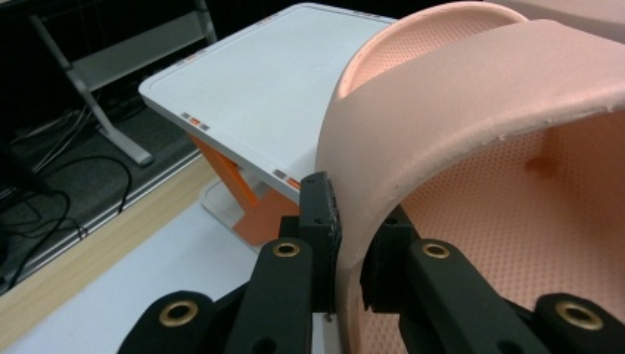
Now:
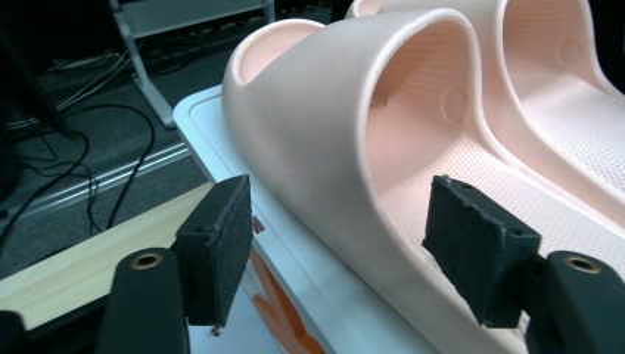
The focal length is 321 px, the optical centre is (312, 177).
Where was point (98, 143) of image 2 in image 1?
[78, 196]
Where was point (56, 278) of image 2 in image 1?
[76, 262]
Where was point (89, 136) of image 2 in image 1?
[67, 192]
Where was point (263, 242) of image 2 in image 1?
[209, 133]
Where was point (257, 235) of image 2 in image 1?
[205, 131]
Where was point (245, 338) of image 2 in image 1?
[233, 256]
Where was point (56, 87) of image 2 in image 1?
[24, 155]
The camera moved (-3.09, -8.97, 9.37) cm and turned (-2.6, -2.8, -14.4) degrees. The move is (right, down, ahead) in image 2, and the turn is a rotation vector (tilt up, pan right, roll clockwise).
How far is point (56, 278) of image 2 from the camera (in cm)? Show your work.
Same point in image 1: (76, 262)
Lens distortion: small
Without the rotation = (76, 262) rotated by (2.6, 2.8, 14.4) degrees = (89, 187)
Parallax in y = 187 − 278 = -91 px
Pixels from centre = 187 − 177 = 10 px
Depth = (focal length × move down − pixels from centre × move ahead) ÷ parallax = (321 × (-8.97) − 10 × 9.37) ÷ (-91) = (-2879.37 − 93.7) ÷ (-91) = -2973.07 ÷ (-91) = 32.7 cm
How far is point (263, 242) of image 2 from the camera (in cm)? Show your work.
Same point in image 1: (209, 133)
Lens distortion: small
Without the rotation = (209, 133) rotated by (2.6, 2.8, 14.4) degrees = (241, 97)
Parallax in y = 97 − 242 = -145 px
Pixels from centre = 97 − 177 = -80 px
Depth = (focal length × move down − pixels from centre × move ahead) ÷ parallax = (321 × (-8.97) − (-80) × 9.37) ÷ (-145) = (-2879.37 − (-749.6)) ÷ (-145) = -2129.77 ÷ (-145) = 14.7 cm
